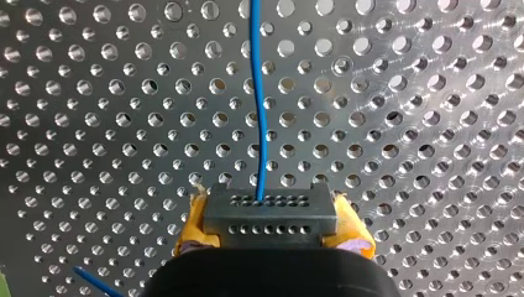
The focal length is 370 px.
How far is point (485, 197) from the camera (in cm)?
22.7
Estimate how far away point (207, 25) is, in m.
0.201
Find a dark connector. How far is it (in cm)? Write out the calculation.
Position in the image: (270, 207)
Edges: (204, 215), (335, 215)
Apparent size = 335 - 204 = 131 px
Physical size: about 4.0 cm
Depth = focal length * physical size / apparent size = 370 * 4.0 / 131 = 11.3 cm
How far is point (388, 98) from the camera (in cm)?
20.8
